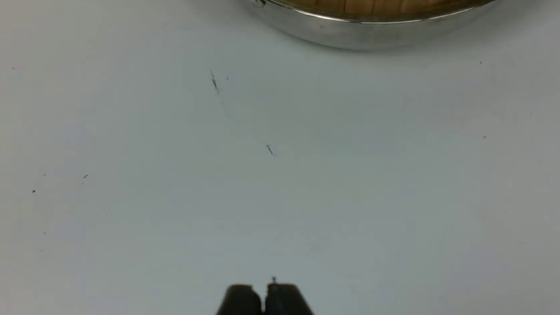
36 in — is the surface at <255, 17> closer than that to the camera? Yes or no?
yes
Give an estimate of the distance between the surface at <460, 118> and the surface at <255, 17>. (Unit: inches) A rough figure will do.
6 in
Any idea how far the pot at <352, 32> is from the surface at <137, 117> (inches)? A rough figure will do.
6 in
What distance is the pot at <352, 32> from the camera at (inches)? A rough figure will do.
15 in
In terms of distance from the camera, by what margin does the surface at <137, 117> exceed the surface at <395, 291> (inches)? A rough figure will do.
2 in
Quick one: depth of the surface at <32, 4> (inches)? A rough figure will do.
18 in
